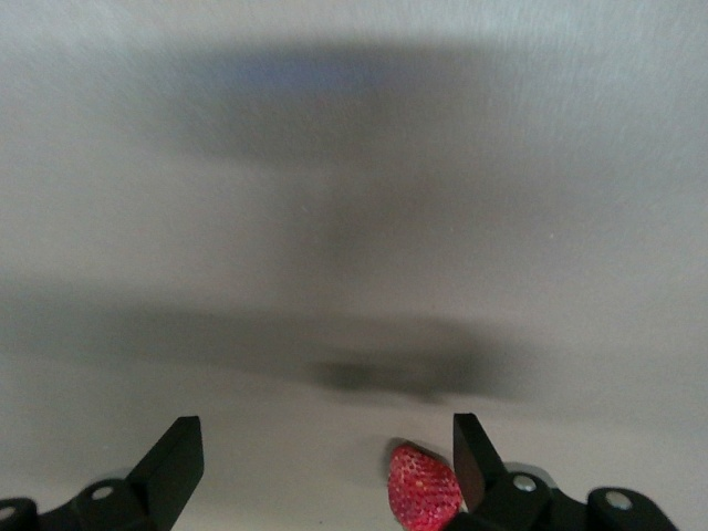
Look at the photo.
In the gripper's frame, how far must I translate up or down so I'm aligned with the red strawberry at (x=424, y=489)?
37 mm down
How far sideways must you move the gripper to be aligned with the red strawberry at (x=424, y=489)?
40 mm to the right
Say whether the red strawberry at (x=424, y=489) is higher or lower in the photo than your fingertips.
lower
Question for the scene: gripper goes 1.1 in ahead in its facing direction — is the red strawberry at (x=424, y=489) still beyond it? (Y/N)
N
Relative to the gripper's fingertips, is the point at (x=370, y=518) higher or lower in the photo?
lower
